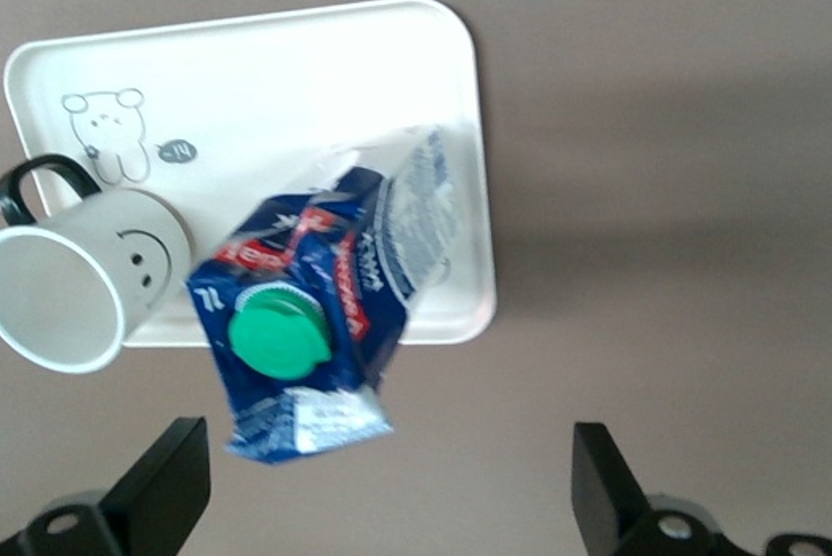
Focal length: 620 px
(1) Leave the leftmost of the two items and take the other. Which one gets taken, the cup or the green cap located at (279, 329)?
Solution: the green cap
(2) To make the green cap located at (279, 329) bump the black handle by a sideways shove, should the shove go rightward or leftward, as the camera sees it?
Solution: leftward
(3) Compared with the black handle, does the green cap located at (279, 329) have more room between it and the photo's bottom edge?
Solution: no
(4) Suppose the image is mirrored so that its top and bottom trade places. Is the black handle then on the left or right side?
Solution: left
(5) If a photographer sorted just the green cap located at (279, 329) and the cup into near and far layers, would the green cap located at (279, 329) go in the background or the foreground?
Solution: the foreground
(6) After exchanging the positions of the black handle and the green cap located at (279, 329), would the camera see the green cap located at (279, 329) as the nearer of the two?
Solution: no
